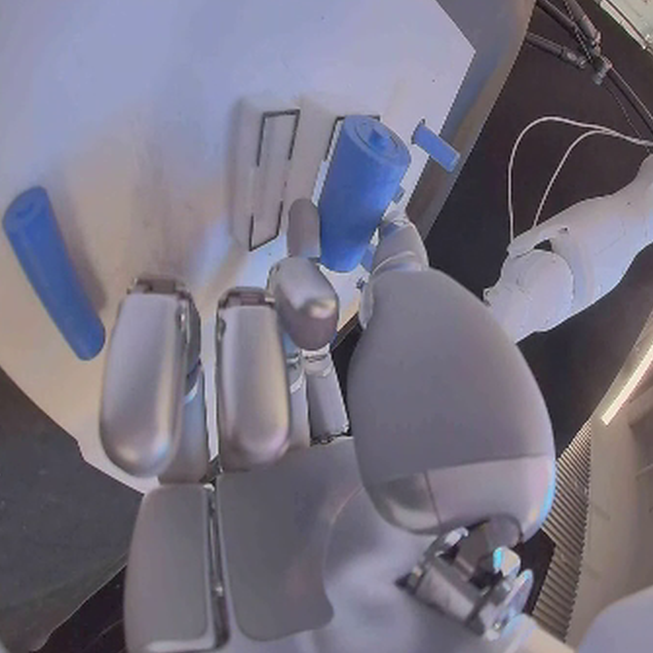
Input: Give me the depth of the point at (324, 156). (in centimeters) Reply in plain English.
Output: The distance between the lens and the point at (324, 156) is 11.8 centimetres.
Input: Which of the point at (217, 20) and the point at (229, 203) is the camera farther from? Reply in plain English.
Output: Of the point at (217, 20) and the point at (229, 203), the one with the larger depth is the point at (229, 203).
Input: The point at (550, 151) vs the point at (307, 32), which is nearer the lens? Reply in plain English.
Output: Of the point at (550, 151) and the point at (307, 32), the lower depth value goes to the point at (307, 32).
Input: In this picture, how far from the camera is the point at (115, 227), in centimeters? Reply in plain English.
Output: The point at (115, 227) lies at roughly 7.2 centimetres from the camera.
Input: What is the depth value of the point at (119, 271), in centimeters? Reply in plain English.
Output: The point at (119, 271) is at a depth of 8.3 centimetres.
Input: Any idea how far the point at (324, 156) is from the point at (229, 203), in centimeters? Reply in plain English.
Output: The distance separating the point at (324, 156) and the point at (229, 203) is roughly 5.0 centimetres.
